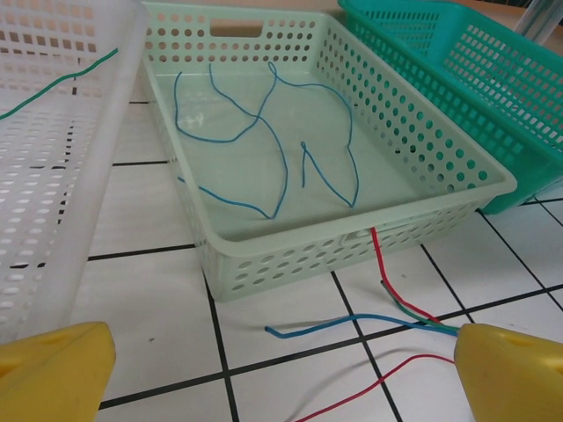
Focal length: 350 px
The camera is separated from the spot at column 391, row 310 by 270 mm.
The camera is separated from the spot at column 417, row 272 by 300 mm.
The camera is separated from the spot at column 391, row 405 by 223 mm.
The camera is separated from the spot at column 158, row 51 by 398 mm.
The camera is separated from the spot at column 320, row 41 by 470 mm.
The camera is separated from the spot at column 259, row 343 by 232 mm.
